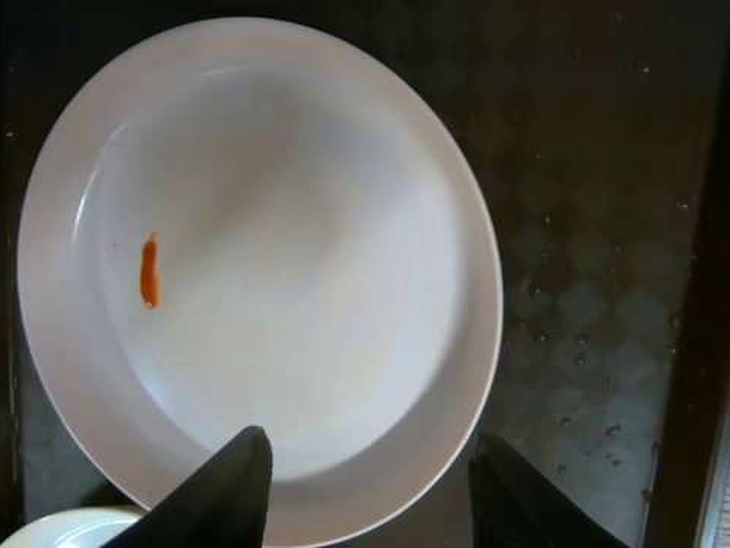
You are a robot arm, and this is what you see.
how far is point column 26, row 515 from point column 592, row 262 in real life
[metres] Tell me briefly.
Answer:
Looks like 0.283 meters.
What is the depth value of point column 247, row 282? [metres] Tell me briefly.
Answer:
I'd estimate 0.196 meters.
What is the depth value of point column 344, row 32? [metres] Tell me briefly.
Answer:
Estimated at 0.175 meters.
